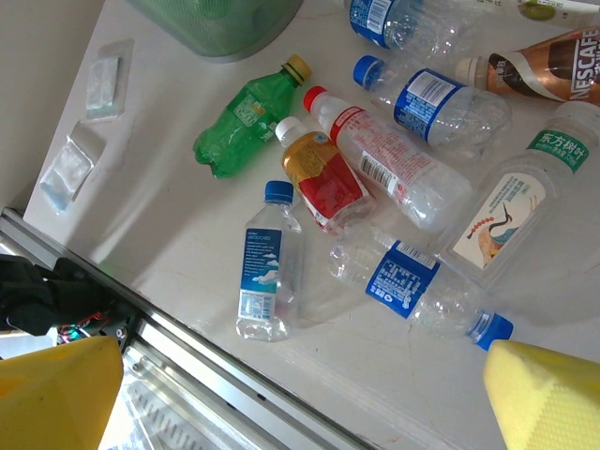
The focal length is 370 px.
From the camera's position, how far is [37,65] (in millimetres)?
646

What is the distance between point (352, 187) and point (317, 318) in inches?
5.65

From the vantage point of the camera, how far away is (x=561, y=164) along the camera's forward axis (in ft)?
0.90

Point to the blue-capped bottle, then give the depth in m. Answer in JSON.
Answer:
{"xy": [412, 286], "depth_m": 0.295}

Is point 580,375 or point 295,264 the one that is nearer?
point 580,375

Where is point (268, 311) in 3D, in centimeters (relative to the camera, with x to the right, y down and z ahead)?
(-2.8, 8.3, 35.3)

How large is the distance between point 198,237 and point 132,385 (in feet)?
0.70

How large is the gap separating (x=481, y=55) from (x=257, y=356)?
0.38 m

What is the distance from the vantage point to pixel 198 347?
448 mm

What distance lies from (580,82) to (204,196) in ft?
1.30

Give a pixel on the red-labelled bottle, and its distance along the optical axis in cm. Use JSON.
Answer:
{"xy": [323, 173], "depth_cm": 34.5}

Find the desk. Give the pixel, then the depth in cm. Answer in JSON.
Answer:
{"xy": [169, 225], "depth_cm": 49.6}

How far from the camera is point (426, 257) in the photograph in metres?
0.31

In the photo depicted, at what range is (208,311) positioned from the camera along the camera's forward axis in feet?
1.46

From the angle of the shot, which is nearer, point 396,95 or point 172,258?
point 396,95

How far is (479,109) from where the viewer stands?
297 mm

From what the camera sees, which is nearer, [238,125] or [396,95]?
[396,95]

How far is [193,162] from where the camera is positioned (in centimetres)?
49.5

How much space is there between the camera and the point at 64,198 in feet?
1.98

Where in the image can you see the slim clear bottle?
(267,262)

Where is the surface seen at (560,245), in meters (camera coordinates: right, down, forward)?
(0.218, 0.017, 0.304)
